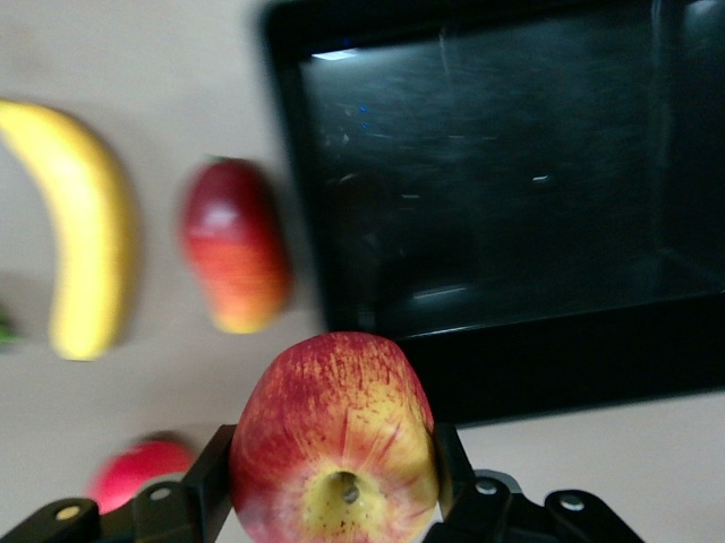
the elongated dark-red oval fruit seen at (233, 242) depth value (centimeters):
26.5
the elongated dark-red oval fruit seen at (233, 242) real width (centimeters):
6.1
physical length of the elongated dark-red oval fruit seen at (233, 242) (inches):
4.4
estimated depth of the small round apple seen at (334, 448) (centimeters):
13.0
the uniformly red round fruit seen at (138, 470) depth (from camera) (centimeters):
34.5
